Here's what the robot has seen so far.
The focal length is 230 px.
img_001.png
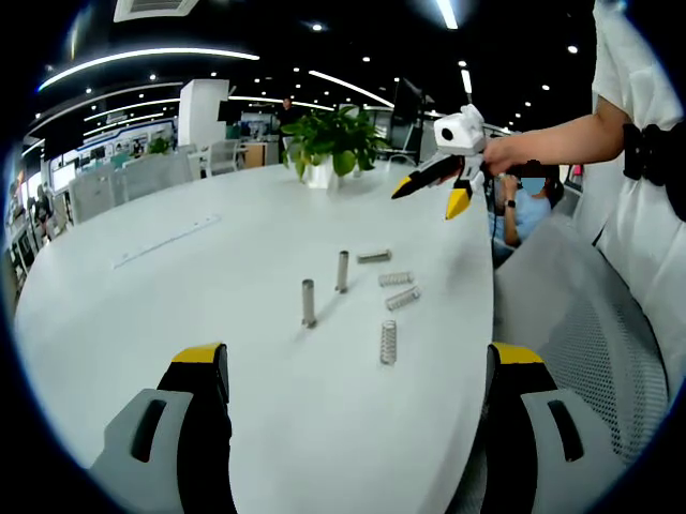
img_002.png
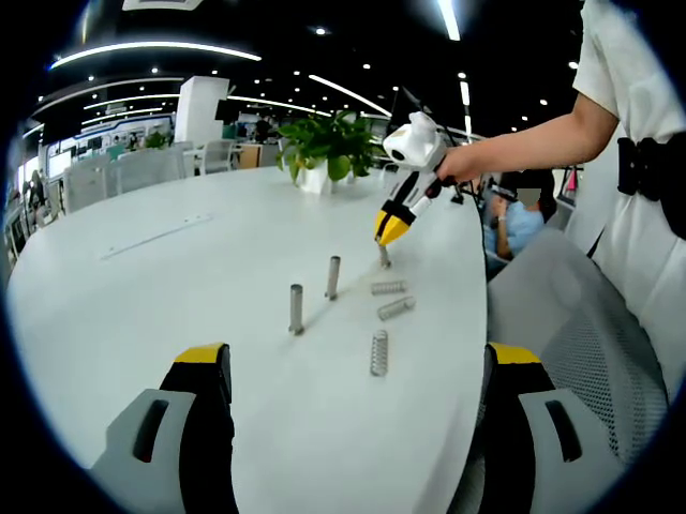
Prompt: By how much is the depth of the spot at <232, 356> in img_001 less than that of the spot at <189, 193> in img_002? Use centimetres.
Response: 41.9 centimetres

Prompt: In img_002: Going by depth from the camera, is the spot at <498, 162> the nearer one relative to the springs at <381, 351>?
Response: no

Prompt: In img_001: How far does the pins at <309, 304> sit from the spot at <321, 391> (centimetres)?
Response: 8.8 centimetres

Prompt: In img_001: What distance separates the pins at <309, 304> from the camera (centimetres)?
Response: 22.3 centimetres

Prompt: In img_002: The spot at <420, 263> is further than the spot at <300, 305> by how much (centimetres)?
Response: 20.6 centimetres

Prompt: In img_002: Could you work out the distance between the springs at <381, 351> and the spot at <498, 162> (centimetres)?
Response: 30.7 centimetres

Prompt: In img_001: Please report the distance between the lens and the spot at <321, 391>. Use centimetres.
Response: 17.2 centimetres

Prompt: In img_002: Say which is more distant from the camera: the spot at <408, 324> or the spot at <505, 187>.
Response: the spot at <505, 187>

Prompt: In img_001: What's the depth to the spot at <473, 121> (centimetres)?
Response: 27.7 centimetres

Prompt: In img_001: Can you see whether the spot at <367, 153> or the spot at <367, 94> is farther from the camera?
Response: the spot at <367, 94>

